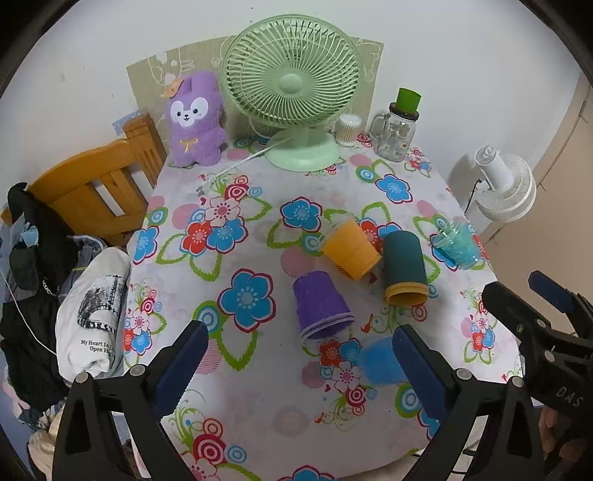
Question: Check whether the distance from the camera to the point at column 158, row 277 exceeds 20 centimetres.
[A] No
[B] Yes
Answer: [B]

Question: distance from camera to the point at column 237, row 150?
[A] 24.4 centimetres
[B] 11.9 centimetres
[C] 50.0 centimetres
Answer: [C]

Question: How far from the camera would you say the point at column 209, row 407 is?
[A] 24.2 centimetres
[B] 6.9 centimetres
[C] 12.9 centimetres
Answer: [A]

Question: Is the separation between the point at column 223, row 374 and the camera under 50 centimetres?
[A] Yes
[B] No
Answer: [A]

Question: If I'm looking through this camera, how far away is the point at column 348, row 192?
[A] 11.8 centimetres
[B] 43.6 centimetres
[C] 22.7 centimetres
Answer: [B]

